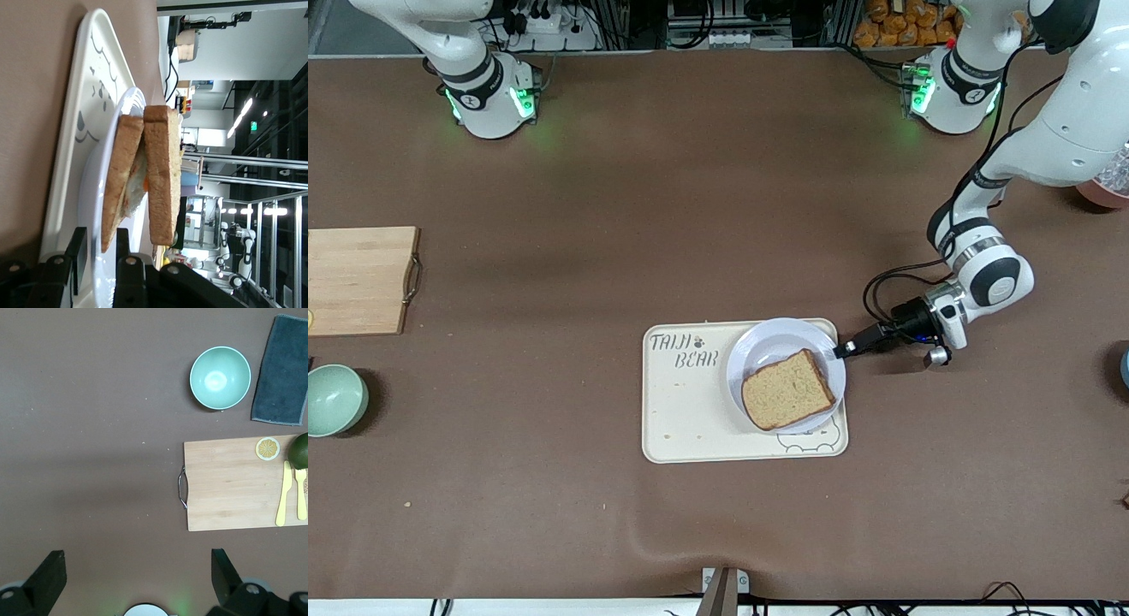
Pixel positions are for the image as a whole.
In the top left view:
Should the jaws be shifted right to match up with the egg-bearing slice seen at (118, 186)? Yes.
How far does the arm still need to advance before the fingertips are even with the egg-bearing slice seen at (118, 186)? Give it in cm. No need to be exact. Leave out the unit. 2
